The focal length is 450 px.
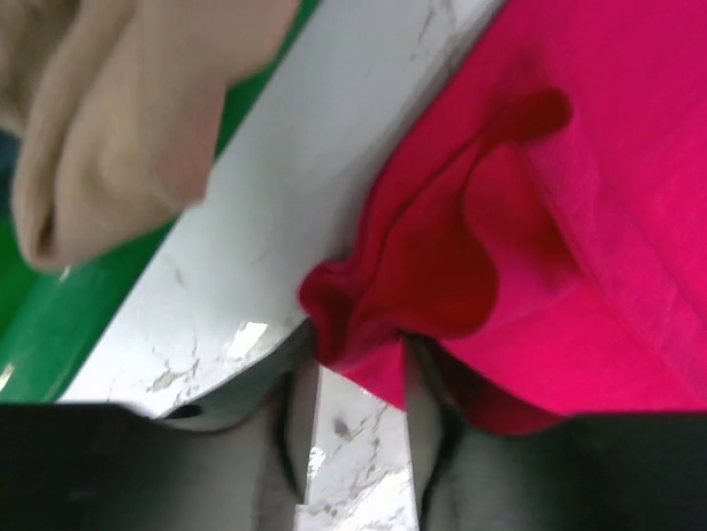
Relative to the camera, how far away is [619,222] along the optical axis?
15.2 cm

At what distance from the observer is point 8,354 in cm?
6.6

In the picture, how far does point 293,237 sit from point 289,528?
77 mm

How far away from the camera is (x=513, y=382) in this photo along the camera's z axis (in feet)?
0.596

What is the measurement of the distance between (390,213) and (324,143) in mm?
28

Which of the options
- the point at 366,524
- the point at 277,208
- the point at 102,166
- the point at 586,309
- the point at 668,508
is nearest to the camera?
the point at 668,508

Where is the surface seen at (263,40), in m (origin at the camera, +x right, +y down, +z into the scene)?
(-0.008, -0.021, 0.042)

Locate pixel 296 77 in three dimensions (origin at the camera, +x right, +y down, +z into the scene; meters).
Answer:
(-0.015, -0.048, 0.117)

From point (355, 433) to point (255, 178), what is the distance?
0.110 metres

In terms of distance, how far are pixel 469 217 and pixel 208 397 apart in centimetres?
9.2

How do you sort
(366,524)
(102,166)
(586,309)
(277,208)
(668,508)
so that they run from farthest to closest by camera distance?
(366,524), (586,309), (277,208), (102,166), (668,508)

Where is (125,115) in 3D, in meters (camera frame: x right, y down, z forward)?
(-0.026, -0.017, 0.051)

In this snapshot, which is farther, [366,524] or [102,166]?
[366,524]

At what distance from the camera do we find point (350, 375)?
15.7 centimetres

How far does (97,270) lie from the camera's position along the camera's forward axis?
0.064m

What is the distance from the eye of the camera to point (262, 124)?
12.0 cm

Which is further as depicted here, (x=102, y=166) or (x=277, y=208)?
(x=277, y=208)

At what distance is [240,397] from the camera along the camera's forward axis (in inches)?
3.25

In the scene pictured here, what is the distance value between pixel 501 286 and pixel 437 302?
2.1 centimetres

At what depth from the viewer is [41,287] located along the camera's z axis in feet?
0.209

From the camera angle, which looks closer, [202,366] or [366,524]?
[202,366]

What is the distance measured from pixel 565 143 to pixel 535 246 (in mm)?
33

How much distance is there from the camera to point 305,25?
11.2 cm
